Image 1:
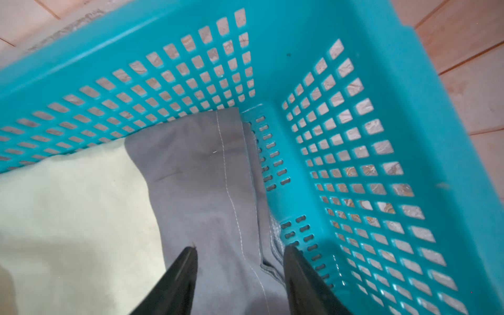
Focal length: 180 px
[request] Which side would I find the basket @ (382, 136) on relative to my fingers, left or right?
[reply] Right
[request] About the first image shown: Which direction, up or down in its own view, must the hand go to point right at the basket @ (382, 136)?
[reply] Up
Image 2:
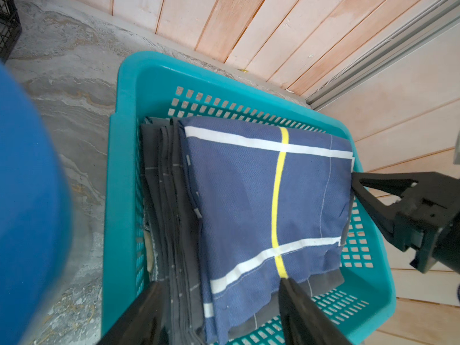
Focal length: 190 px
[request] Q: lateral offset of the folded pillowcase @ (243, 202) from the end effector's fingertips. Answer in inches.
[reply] Right: 0.7 inches
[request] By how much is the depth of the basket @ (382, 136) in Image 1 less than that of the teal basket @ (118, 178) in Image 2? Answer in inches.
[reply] 1.5 inches
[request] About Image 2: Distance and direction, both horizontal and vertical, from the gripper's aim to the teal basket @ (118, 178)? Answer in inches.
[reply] Left: 2.6 inches, up: 1.2 inches
